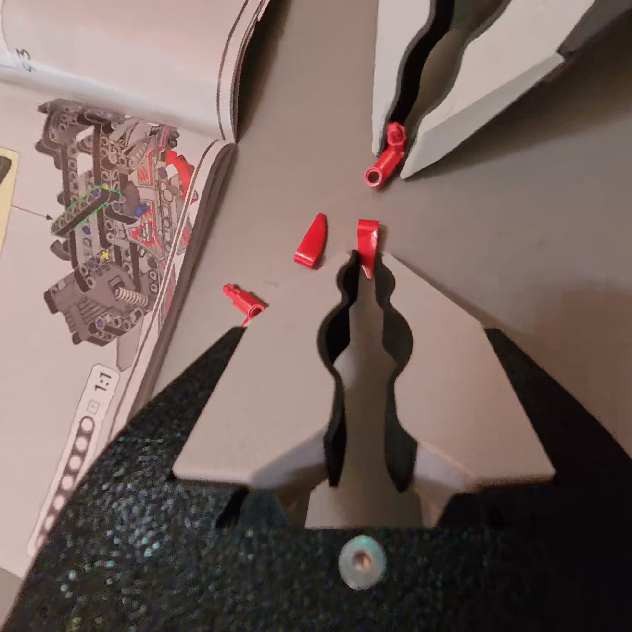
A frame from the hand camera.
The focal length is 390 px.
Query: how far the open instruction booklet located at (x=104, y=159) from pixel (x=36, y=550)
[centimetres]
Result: 16.1
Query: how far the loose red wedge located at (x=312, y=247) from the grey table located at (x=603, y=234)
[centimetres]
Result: 11.0
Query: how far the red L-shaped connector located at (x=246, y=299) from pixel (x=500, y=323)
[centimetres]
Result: 9.9
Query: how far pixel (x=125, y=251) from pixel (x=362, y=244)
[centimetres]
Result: 10.0
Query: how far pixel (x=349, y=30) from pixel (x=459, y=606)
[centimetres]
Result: 19.5
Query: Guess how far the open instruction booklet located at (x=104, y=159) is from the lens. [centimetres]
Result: 17.3
